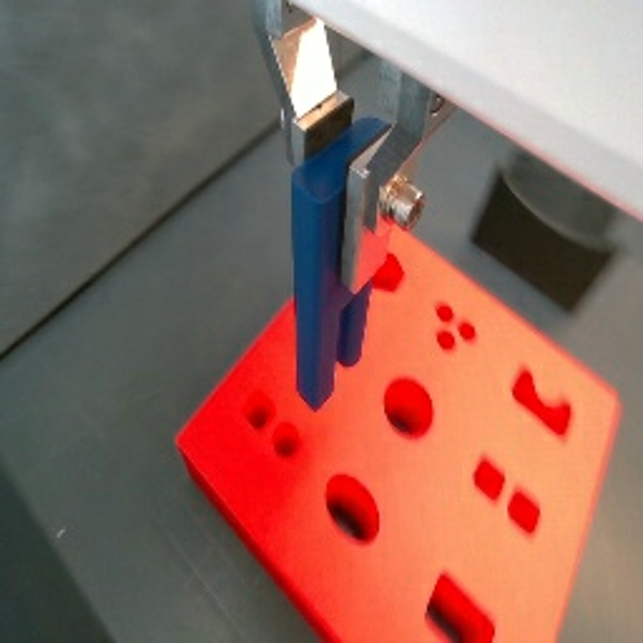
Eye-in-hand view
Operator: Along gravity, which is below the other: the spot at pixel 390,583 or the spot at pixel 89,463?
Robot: It's the spot at pixel 89,463.
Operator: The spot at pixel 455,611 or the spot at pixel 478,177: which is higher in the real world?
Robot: It's the spot at pixel 455,611.
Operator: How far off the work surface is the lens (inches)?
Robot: It's 11.6 inches up.
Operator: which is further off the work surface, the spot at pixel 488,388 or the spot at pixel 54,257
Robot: It's the spot at pixel 488,388.
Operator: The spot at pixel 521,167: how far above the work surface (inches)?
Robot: It's 1.1 inches up.
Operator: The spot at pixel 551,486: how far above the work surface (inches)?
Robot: Its height is 1.9 inches.
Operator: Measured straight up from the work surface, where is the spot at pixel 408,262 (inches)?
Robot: It's 1.9 inches up.
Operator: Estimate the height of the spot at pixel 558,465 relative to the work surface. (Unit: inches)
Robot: It's 1.9 inches up.
